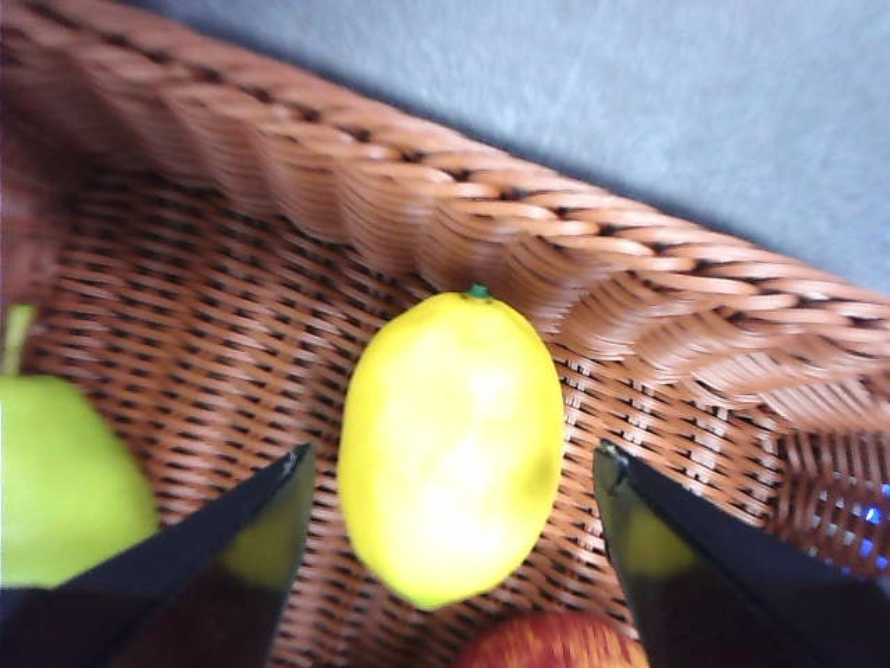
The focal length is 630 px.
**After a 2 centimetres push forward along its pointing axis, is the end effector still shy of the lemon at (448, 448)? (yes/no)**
no

